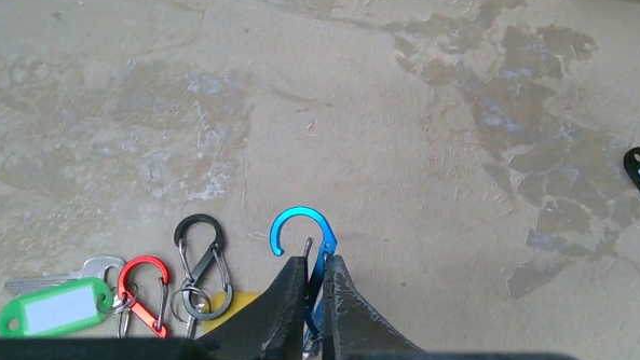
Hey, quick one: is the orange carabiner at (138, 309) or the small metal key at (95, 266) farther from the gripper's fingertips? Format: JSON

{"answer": "small metal key"}

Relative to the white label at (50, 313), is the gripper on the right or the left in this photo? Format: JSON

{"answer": "right"}

